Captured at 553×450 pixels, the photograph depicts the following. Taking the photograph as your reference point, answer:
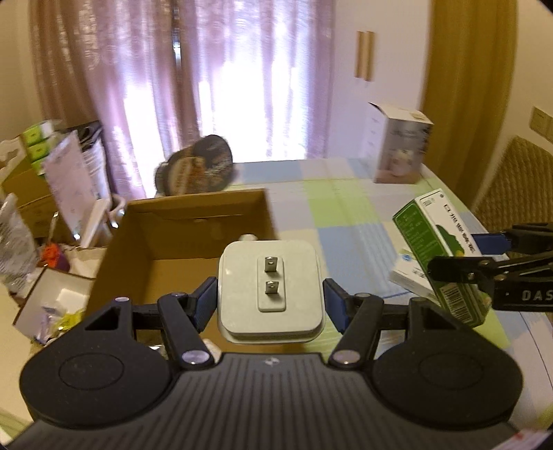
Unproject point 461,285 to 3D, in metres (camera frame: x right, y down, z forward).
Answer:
(0.146, 0.051, 0.155)

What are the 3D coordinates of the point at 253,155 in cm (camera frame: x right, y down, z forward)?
(-12.3, -40.4, 159.9)

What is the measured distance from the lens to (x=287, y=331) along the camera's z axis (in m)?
0.108

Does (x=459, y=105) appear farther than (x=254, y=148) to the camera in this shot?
No

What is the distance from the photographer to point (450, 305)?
6.49 inches

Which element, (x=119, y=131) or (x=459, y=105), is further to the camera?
(x=119, y=131)

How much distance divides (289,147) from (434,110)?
3.381 ft

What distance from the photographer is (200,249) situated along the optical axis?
16.28 inches

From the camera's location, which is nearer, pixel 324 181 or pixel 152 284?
pixel 152 284

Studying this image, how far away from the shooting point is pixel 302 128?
1.512m

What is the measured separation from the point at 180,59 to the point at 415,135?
1.187m

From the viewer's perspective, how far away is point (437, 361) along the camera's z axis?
0.168 ft

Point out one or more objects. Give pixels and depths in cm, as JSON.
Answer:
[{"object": "white plug adapter", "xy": [271, 291], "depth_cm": 11.7}, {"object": "open cardboard box", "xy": [193, 239], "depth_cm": 39.9}]

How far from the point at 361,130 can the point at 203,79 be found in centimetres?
86.1

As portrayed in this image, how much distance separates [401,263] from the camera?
39.1cm

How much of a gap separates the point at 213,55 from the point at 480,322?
4.851 feet

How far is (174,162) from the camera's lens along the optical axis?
19.13 inches

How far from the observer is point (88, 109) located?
119.2 cm
